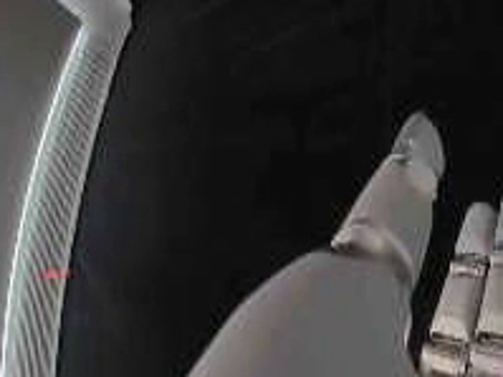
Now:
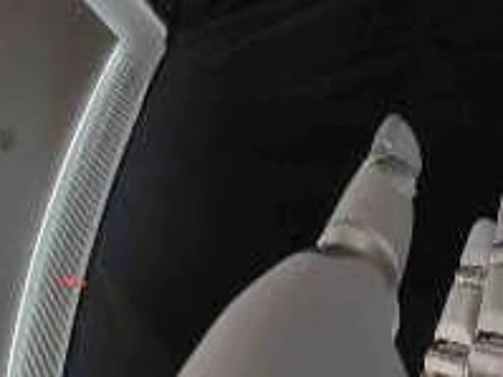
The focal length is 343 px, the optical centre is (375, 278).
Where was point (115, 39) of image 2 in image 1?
[78, 22]
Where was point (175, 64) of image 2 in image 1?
[142, 38]
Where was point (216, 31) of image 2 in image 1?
[180, 0]
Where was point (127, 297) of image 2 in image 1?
[111, 282]
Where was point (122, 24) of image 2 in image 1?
[84, 5]
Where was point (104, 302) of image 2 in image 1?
[90, 291]
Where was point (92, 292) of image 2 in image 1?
[77, 283]
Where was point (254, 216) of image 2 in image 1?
[230, 180]
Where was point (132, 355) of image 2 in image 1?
[121, 340]
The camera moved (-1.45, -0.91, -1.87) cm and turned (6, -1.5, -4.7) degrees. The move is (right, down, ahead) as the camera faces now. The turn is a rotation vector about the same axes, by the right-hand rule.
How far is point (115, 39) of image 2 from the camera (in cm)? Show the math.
Same point in image 1: (78, 22)
Lens distortion: too large to triangulate
Depth by eye ≈ 123.7 cm
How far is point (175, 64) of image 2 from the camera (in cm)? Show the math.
Same point in image 1: (142, 38)
Lens distortion: too large to triangulate
Depth by eye ≈ 130.2 cm
